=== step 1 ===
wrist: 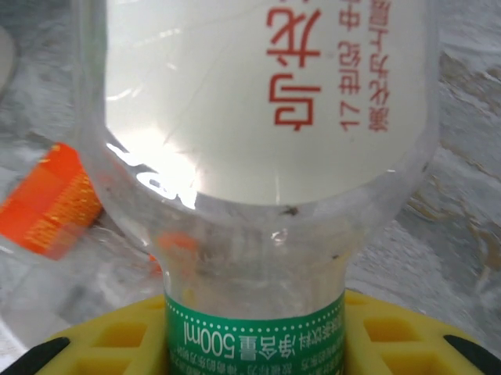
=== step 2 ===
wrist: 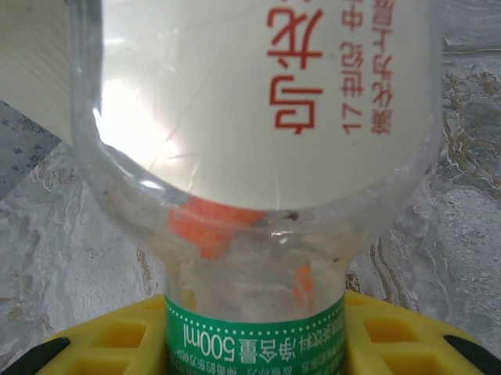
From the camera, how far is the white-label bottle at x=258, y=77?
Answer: 0.055 metres.
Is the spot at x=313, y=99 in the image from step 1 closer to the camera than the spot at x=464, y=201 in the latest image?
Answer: Yes.
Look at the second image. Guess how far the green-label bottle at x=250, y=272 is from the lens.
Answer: 0.056 metres.
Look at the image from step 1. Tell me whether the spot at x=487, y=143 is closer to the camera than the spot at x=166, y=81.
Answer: No.
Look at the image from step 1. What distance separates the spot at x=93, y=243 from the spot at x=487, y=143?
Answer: 0.314 metres.
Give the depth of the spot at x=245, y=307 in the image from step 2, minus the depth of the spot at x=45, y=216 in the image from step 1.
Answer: -0.161 metres.
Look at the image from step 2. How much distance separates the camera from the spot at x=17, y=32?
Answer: 0.298 metres.
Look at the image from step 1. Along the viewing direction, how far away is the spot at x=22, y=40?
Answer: 0.422 metres.
